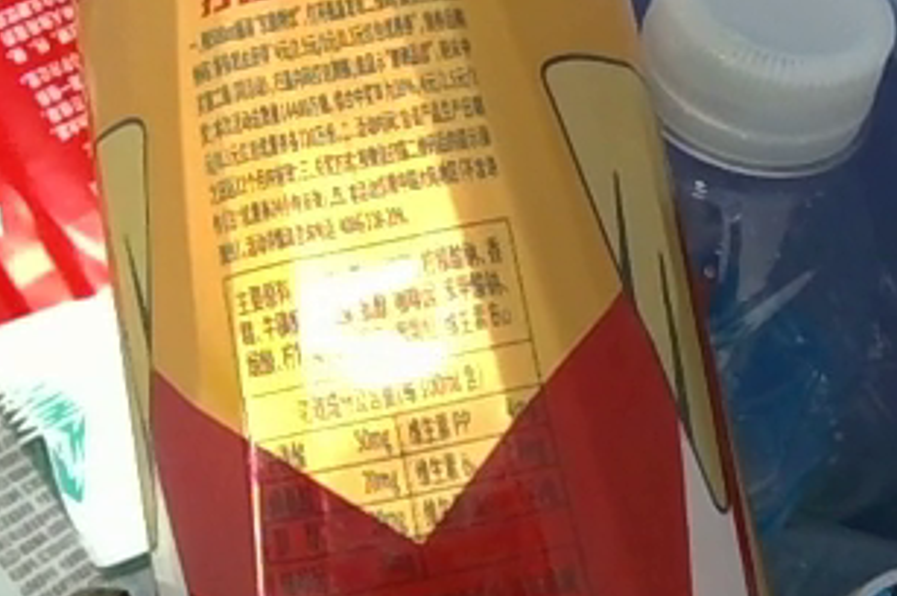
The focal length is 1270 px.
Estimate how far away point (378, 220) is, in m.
0.121
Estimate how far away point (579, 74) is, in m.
0.130
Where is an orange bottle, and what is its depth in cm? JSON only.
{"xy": [454, 419], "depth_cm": 11.8}
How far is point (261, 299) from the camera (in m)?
0.121
